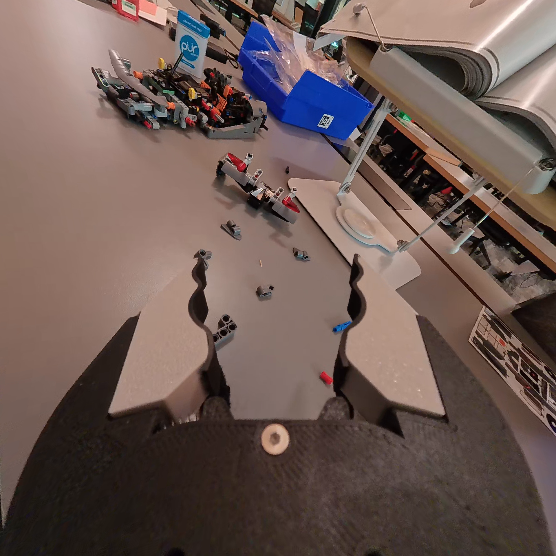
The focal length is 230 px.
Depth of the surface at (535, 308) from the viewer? Roughly 432 millimetres
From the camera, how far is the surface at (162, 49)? Roughly 460 millimetres
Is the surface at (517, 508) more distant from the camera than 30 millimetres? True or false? True
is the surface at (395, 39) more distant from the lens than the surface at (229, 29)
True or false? False
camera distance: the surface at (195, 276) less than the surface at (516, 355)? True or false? True
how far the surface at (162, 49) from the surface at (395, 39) Roughly 464 millimetres
